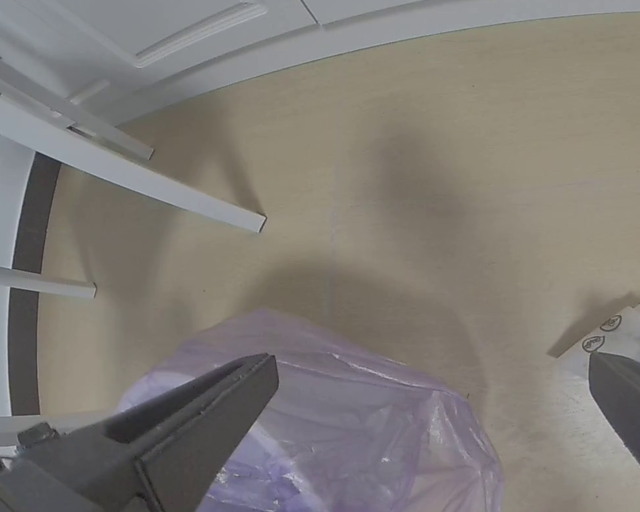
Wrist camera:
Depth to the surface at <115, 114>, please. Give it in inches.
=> 29.6 in
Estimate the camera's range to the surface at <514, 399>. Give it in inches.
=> 12.7 in
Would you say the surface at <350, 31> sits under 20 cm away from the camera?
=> no
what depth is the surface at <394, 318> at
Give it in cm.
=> 40.2 cm
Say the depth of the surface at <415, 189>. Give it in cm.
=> 40.5 cm
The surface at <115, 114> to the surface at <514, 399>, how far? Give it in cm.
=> 95.1 cm
